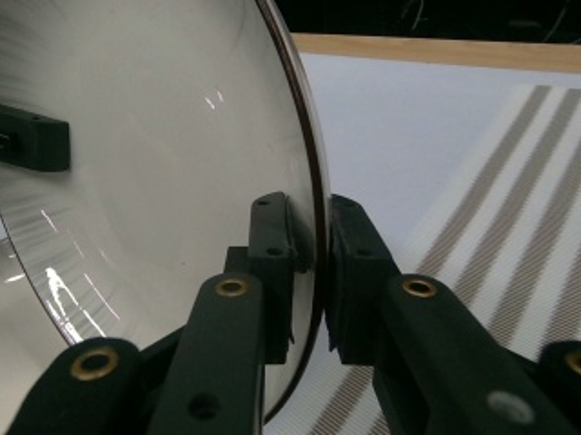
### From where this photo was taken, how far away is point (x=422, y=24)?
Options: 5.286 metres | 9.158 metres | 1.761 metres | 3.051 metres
1.761 metres

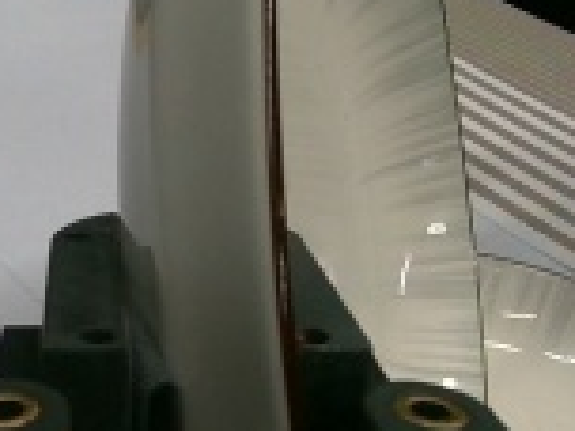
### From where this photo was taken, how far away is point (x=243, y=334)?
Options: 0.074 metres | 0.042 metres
0.074 metres

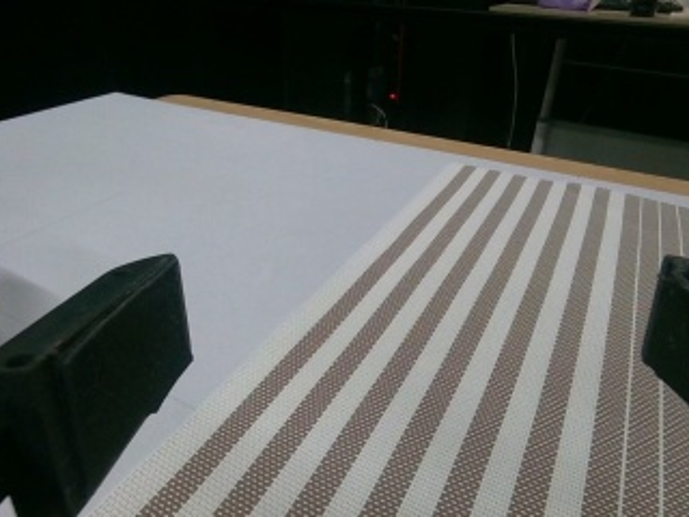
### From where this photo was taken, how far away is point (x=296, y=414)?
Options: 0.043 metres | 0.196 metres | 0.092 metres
0.196 metres

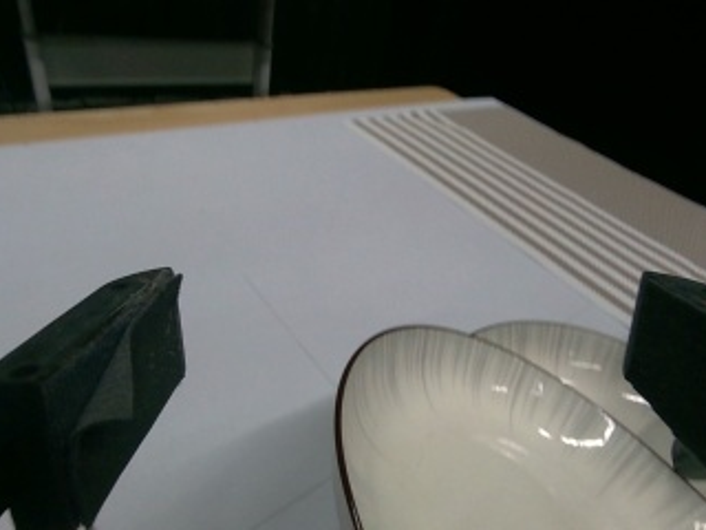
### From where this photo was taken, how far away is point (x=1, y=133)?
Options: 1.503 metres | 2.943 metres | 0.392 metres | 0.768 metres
0.392 metres

